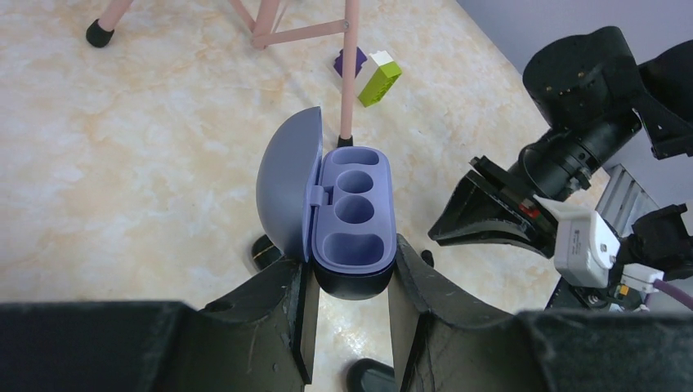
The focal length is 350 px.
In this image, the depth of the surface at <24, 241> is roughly 11 inches.
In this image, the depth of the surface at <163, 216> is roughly 13 inches.
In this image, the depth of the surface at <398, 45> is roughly 24 inches.
